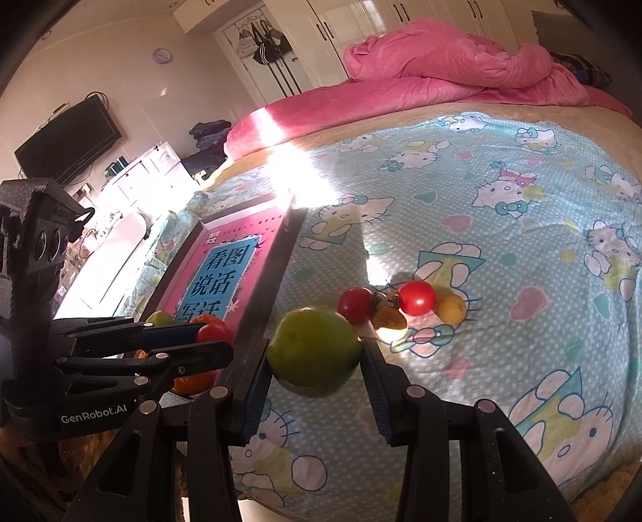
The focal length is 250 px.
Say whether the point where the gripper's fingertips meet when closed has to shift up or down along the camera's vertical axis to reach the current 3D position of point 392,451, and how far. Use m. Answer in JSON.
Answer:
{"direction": "down", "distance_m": 0.072}

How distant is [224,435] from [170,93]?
2703mm

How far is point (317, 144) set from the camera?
0.548 m

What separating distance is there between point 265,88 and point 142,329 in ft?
11.916

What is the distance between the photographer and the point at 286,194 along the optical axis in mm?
353

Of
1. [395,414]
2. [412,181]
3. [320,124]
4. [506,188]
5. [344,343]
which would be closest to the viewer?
[395,414]

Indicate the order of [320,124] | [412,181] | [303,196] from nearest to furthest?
1. [412,181]
2. [303,196]
3. [320,124]

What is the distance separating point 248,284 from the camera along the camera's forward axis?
0.286 m

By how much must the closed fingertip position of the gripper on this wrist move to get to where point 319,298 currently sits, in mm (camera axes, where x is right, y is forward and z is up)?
(0, 110, 19)

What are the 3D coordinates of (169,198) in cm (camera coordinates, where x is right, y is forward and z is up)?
(-96.1, 132.0, 53.1)

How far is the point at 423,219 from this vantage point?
0.250m

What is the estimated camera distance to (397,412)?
70 millimetres

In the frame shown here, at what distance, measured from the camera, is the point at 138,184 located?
3.726 feet

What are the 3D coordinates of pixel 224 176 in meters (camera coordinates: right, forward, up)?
(-0.314, 0.734, 0.350)

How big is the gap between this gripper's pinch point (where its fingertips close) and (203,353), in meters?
0.069

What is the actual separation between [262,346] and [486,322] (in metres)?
0.156

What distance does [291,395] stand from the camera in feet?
0.607

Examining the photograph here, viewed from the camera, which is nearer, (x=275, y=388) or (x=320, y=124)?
(x=275, y=388)

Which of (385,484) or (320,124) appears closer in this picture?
(385,484)

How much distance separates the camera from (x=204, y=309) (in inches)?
11.46

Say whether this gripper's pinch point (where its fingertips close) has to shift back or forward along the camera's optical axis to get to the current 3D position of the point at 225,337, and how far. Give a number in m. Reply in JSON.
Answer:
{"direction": "forward", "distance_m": 0.038}

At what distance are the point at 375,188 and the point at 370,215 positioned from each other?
6.5 cm

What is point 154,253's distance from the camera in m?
0.487

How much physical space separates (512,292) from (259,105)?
3.736 meters

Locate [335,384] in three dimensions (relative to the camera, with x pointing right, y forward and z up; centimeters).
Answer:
(0.7, 9.6, -4.3)

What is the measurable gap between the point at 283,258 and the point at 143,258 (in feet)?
1.781

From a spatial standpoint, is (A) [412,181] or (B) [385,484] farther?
(A) [412,181]
